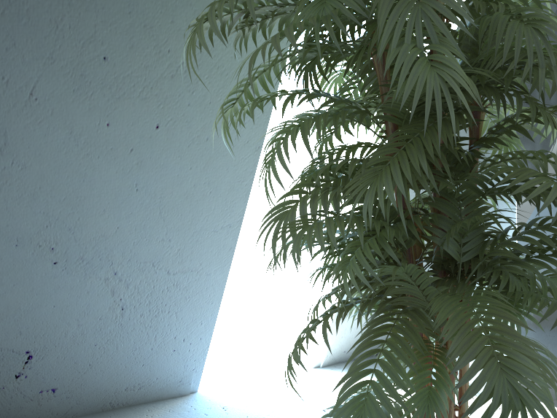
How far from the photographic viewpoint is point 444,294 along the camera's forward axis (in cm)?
123

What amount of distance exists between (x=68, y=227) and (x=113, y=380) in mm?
940

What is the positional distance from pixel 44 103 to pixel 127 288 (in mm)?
884

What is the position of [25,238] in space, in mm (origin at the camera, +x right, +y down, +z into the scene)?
(-859, 101, 2176)

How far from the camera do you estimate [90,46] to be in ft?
6.09

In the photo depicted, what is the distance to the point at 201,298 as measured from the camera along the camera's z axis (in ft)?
9.01

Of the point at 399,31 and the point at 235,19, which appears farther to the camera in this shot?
the point at 235,19

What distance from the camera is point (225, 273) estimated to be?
271 cm

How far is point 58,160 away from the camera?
204 cm

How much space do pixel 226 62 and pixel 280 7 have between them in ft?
2.15

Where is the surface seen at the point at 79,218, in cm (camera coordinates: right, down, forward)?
(-68, 3, 222)

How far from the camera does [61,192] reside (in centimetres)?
212

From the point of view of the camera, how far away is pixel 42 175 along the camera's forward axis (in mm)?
2052

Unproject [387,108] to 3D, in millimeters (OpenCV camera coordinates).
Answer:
(217, -200, 1302)

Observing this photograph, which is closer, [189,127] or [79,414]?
[189,127]

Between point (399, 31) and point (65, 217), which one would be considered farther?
point (65, 217)

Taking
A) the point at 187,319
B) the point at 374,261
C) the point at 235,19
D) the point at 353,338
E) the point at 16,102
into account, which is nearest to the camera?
the point at 374,261

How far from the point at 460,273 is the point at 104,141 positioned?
48.6 inches

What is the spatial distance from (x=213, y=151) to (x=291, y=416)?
4.14 feet

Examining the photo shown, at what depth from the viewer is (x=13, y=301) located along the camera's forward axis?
233 centimetres

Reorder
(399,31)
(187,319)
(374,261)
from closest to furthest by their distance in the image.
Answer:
(399,31) < (374,261) < (187,319)

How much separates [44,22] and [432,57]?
3.81 feet

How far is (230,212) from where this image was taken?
249 cm
